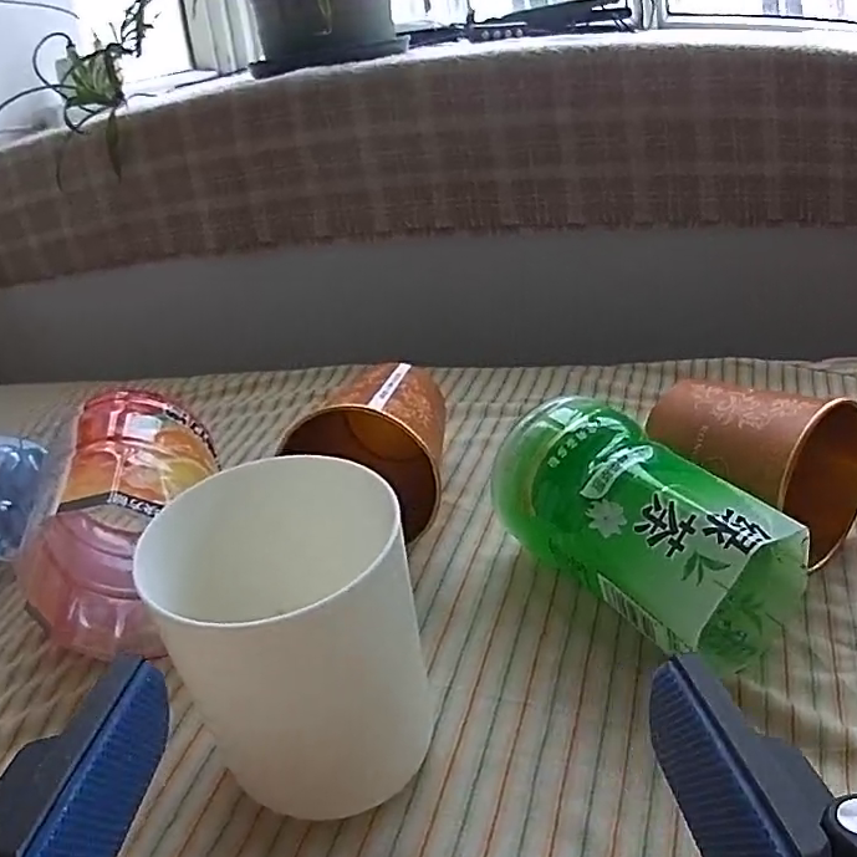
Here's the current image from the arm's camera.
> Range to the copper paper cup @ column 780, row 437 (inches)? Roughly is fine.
The copper paper cup @ column 780, row 437 sits about 10 in away.
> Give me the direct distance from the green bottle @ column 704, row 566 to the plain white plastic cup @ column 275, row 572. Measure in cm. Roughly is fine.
Around 14 cm, point to point.
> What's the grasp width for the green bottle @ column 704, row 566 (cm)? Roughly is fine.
6 cm, roughly.
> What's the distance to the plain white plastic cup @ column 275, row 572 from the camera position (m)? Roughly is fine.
It's about 0.24 m away.
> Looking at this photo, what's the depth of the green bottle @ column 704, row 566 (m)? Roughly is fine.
It's about 0.23 m away.
